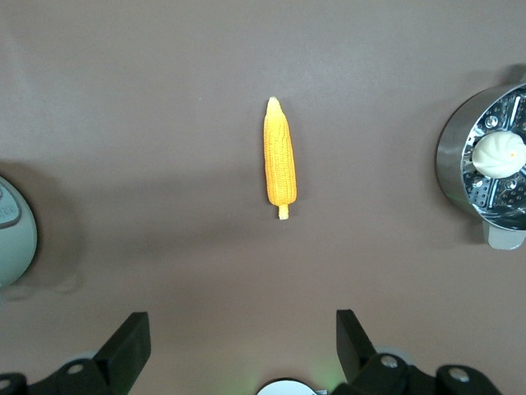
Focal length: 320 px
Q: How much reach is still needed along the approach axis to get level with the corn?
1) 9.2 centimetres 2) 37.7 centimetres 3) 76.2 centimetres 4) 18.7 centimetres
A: 2) 37.7 centimetres
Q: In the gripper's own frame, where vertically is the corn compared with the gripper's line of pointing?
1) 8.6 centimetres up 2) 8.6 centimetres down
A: 1) 8.6 centimetres up
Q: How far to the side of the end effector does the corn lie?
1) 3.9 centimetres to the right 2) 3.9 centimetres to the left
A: 1) 3.9 centimetres to the right
